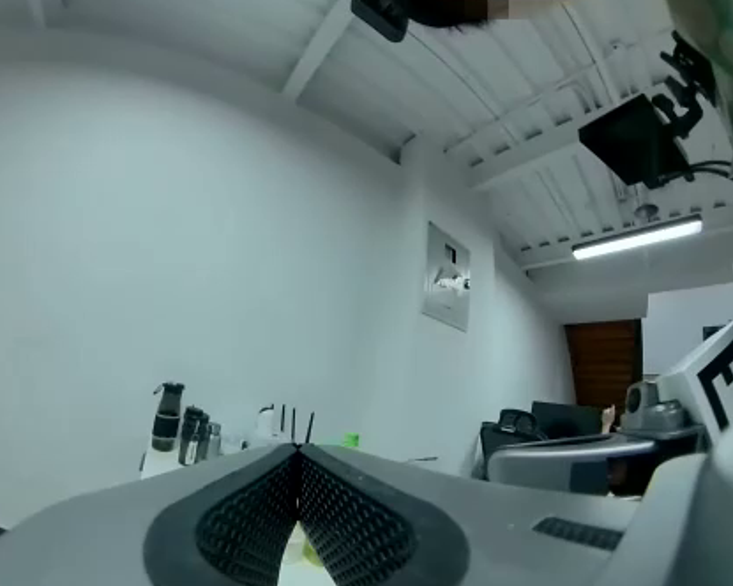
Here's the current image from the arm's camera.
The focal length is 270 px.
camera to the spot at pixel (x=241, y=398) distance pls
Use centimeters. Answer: Looks like 99.6 centimeters.
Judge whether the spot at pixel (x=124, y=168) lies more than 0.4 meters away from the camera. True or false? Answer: True.
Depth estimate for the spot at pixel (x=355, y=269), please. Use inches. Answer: It's 59.0 inches away.
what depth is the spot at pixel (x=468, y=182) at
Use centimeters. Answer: Roughly 221.0 centimeters.
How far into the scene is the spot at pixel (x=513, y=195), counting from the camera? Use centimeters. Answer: I'd estimate 239.3 centimeters.
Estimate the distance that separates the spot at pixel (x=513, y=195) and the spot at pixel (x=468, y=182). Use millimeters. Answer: Approximately 528 millimeters.
